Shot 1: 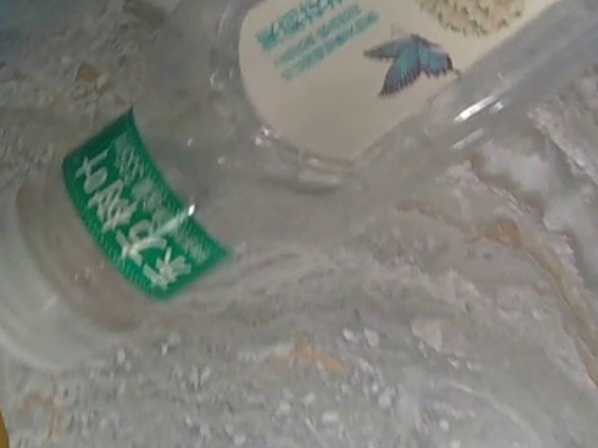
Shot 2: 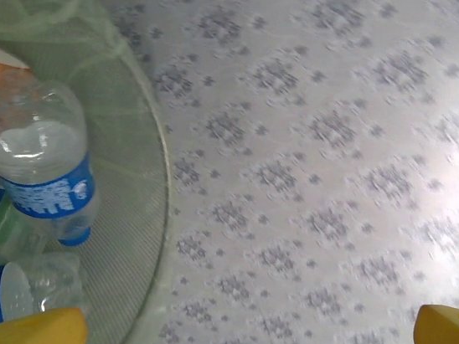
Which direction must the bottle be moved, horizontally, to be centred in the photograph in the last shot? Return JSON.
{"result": "right"}
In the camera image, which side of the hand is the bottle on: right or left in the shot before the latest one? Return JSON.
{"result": "right"}
